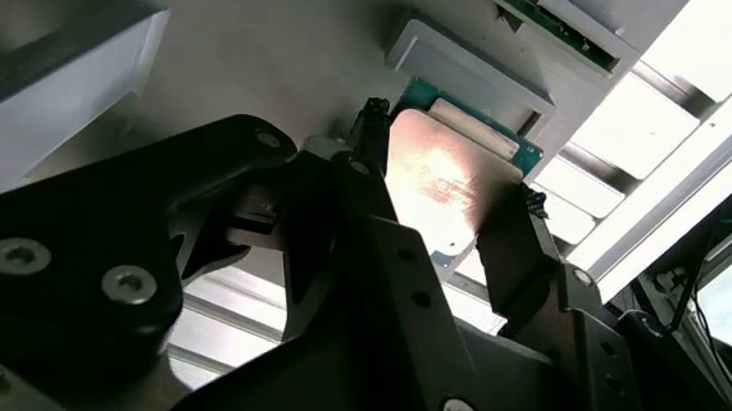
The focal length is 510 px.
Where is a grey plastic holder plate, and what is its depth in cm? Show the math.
Pixel: (426, 51)
Edges: (398, 38), (549, 116)
Size in the image = √((549 − 398)² + (116 − 38)²) = 170 px
Physical size ≈ 5.6 cm
Distance = focal length × physical size ÷ size in the image = 510 × 5.6 ÷ 170 = 16.8 cm
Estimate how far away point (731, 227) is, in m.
0.996
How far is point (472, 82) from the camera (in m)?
0.165
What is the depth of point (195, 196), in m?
0.085
